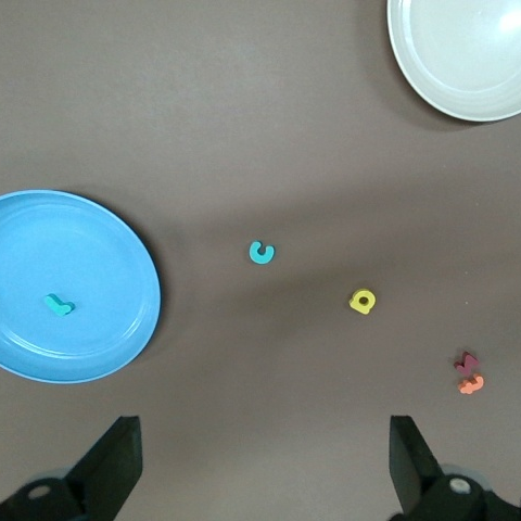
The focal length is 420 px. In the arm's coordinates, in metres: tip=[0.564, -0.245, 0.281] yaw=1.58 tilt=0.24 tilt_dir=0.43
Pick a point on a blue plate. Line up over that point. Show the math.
Blue plate: at (52, 284)
Spot straight below the gripper: (254, 243)
Offset right in the image ~ -0.203 m
Offset up in the image ~ -0.031 m
Image right, in the arm's axes = (cos(yaw), sin(yaw)) = (cos(1.58), sin(1.58)) = (-0.009, 1.000)
Image up, in the arm's axes = (-sin(yaw), cos(yaw)) = (-1.000, -0.009)
Move = offset right * image right + offset up * image up = -0.203 * (-0.009, 1.000) + (-0.031) * (-1.000, -0.009) = (0.033, -0.203) m
New position = tip + move = (0.564, -0.245) + (0.033, -0.203) = (0.597, -0.448) m
Distance to move = sqrt(0.033**2 + (-0.203)**2) = 0.206 m
Already lined up (within 0.02 m)? 0.206 >= 0.02, so no
